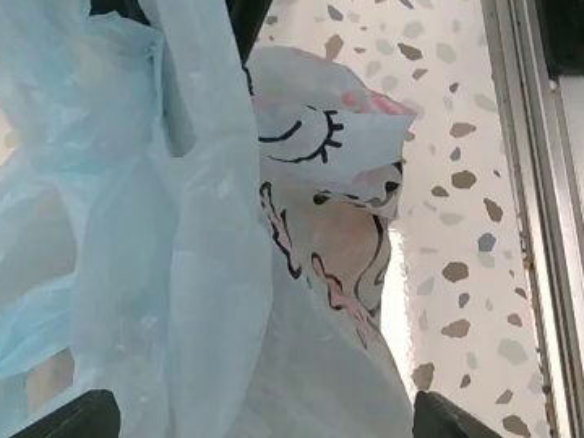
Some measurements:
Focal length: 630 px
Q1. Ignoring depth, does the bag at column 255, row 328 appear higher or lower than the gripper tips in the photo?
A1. higher

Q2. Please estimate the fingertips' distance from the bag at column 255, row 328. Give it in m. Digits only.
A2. 0.028

